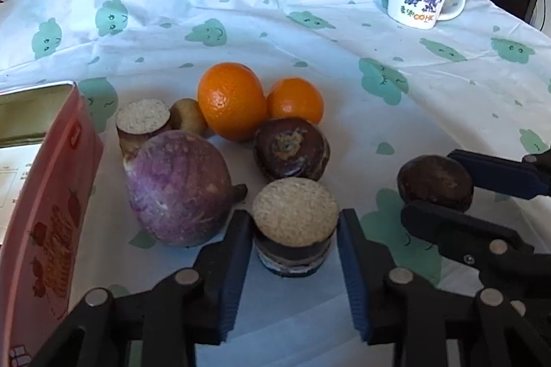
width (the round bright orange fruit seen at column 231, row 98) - 3.6 cm.
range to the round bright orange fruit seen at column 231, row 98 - 16.3 cm.
